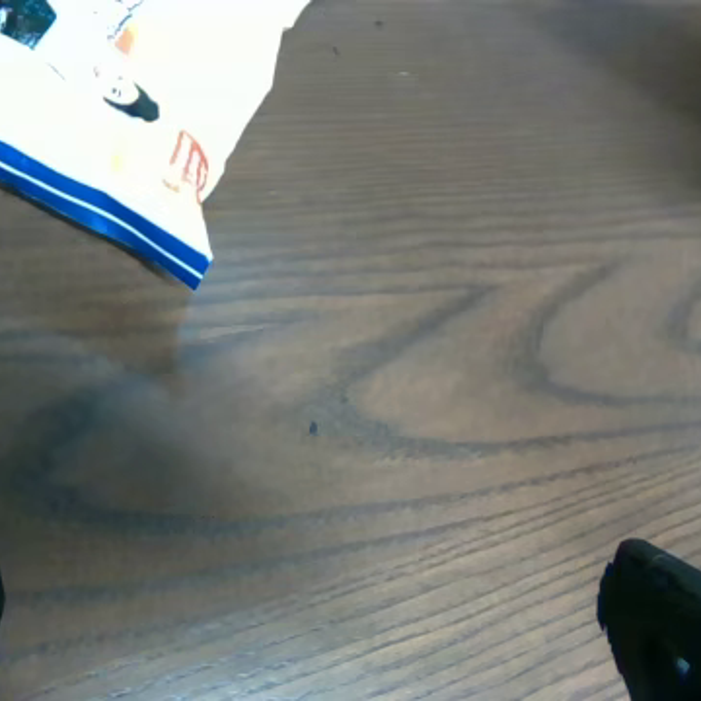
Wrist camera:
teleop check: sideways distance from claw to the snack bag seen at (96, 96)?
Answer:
2.4 in to the left, roughly.
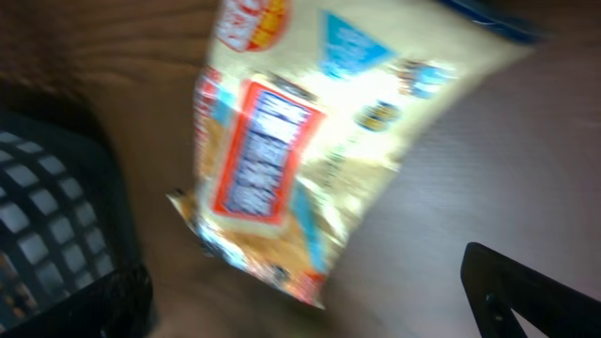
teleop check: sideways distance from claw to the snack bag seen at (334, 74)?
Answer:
0.6 in to the right, roughly.
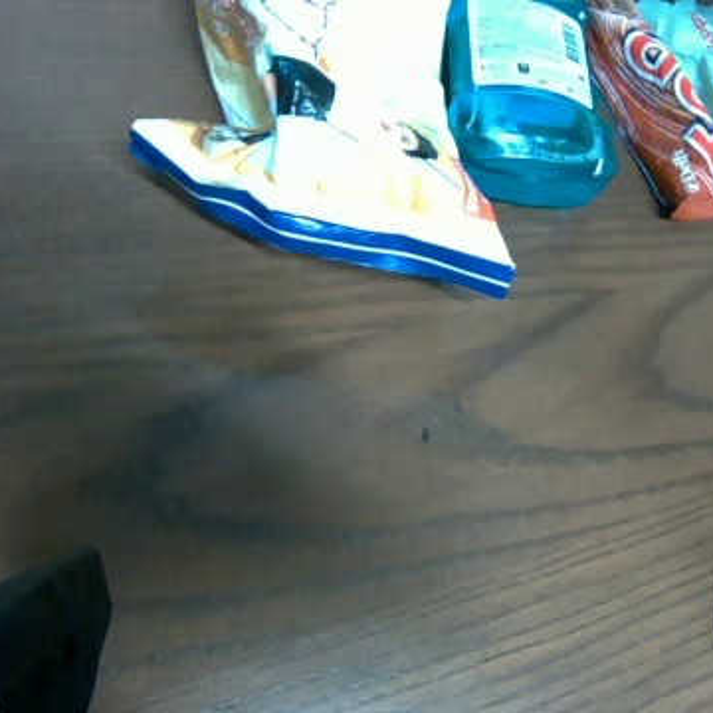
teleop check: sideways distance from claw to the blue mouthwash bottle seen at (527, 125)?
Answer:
2.0 in to the right, roughly.
